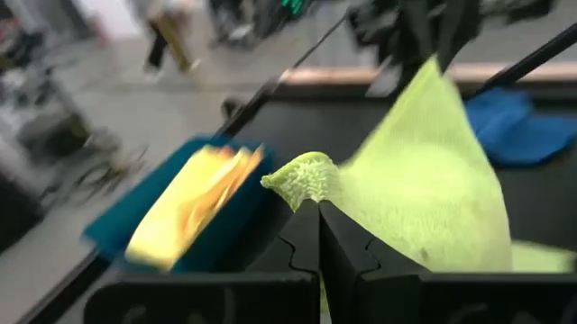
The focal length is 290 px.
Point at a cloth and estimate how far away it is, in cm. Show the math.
Pixel: (521, 136)
Endpoints: (466, 103), (556, 152)
Apparent size = √((556 − 466)² + (152 − 103)²) = 102 px
True size ≈ 16.2 cm
Distance from the camera = focal length × true size / apparent size = 290 × 16.2 / 102 = 46.1 cm
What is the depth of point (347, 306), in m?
0.069
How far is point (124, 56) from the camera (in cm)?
482.5
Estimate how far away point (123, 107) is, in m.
3.336
